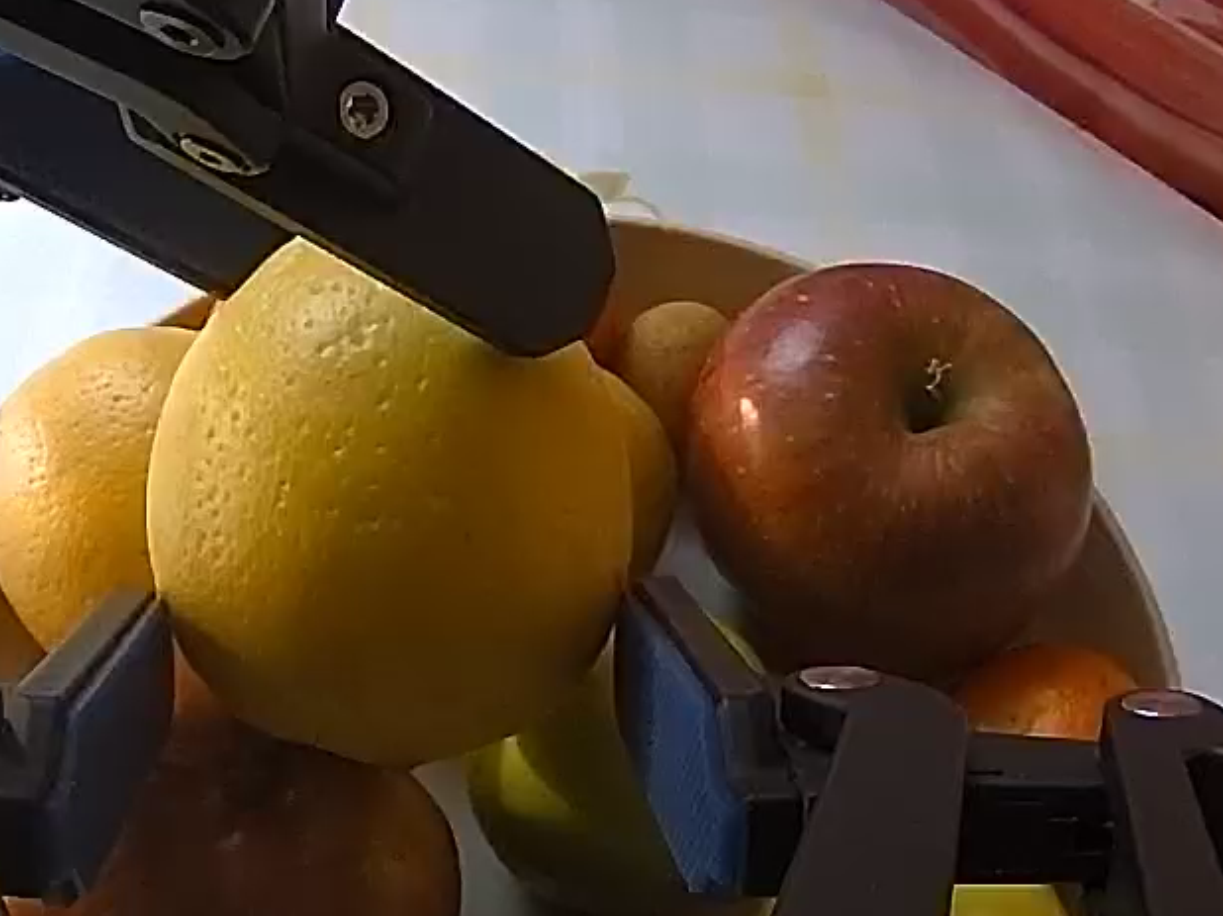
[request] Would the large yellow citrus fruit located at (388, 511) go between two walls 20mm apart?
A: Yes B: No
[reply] B
